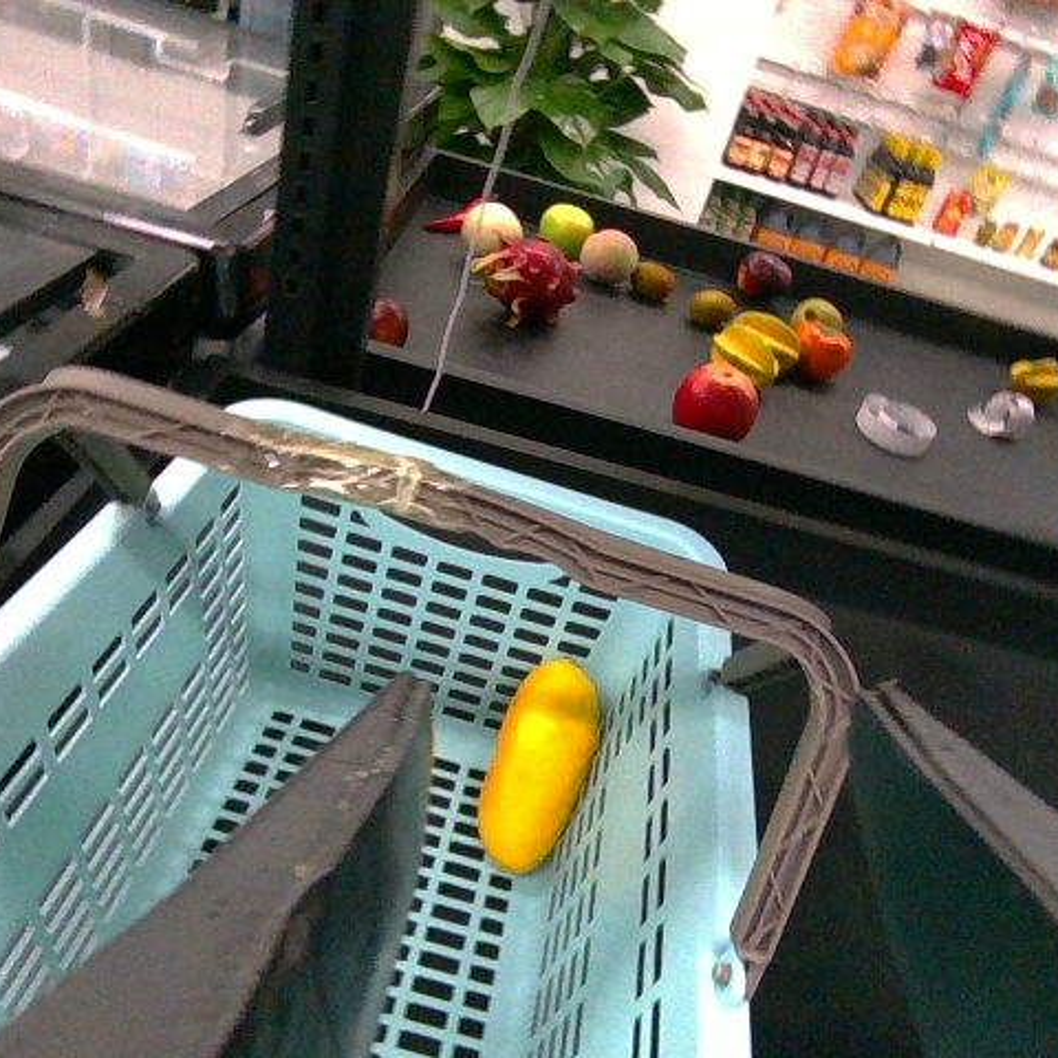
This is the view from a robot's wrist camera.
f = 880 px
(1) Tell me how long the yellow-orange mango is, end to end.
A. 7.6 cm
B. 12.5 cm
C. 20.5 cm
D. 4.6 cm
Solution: B. 12.5 cm
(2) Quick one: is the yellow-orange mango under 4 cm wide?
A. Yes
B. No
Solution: B. No
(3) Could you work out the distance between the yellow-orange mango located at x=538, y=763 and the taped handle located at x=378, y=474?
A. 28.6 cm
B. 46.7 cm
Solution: A. 28.6 cm
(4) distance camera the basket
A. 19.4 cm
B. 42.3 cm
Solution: B. 42.3 cm
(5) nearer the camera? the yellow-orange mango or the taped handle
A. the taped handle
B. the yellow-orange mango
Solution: A. the taped handle
